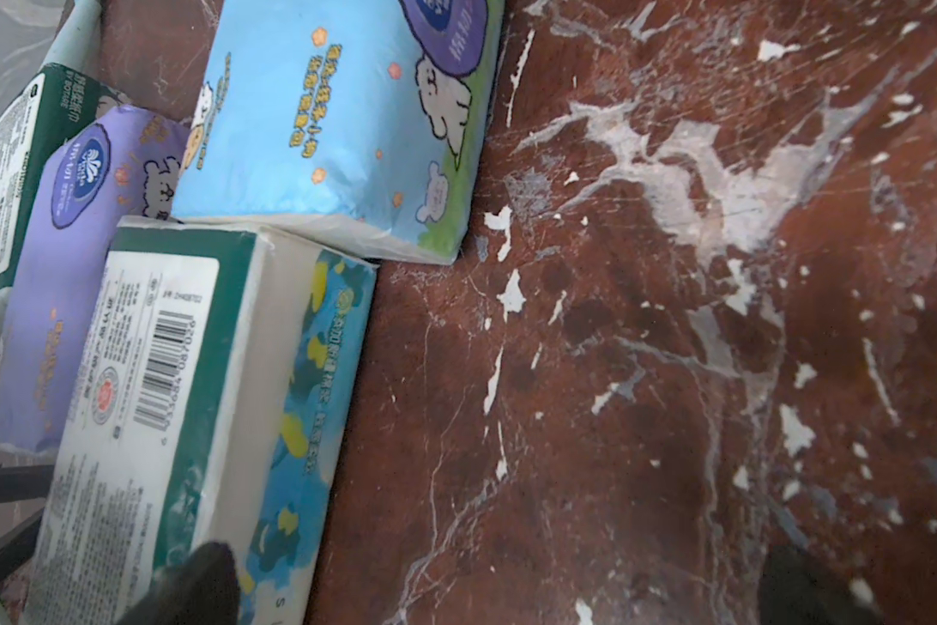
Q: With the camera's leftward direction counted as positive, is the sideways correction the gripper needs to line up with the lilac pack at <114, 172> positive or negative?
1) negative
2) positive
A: 2)
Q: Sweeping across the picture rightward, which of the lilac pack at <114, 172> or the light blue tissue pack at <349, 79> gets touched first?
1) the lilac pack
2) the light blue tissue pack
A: 1)
